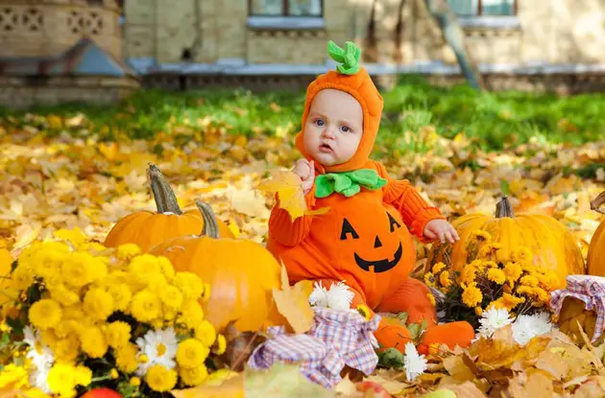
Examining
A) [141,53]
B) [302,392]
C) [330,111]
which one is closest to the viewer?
[302,392]

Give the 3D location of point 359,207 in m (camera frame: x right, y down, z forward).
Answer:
(0.18, 0.03, 2.67)

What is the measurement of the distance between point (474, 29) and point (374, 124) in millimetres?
14088

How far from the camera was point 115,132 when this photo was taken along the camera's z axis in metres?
7.79

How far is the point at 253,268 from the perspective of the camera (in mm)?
2174

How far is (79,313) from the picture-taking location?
1.82 meters

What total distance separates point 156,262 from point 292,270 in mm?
784

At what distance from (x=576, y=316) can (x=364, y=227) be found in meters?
0.71

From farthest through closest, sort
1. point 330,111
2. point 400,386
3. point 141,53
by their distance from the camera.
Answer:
point 141,53
point 330,111
point 400,386

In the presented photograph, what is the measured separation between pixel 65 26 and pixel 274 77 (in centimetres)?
450

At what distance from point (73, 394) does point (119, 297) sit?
228mm

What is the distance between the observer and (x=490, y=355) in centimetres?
217

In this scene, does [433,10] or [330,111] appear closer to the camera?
[330,111]

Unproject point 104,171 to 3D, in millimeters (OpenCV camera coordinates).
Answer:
(-1335, -188, 5594)

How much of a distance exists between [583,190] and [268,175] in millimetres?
1974

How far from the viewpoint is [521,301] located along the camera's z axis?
2627mm

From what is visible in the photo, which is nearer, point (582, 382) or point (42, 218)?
point (582, 382)

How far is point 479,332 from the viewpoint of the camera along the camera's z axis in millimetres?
2541

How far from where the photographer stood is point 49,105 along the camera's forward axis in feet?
37.6

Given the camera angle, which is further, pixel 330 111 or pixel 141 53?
pixel 141 53

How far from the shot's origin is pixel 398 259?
106 inches

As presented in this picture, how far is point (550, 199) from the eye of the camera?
15.7ft

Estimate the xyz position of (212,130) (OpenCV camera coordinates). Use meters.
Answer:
(-0.86, -0.66, 7.99)
